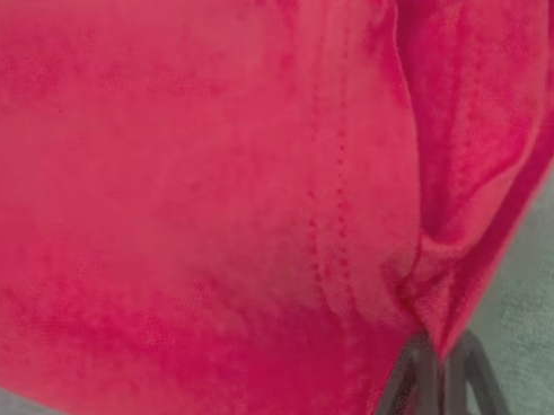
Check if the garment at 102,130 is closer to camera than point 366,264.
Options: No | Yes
No
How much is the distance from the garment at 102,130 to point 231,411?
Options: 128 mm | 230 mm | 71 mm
71 mm
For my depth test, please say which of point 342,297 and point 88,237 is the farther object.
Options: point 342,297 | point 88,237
point 88,237
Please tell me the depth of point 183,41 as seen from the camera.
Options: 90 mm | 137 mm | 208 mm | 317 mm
137 mm
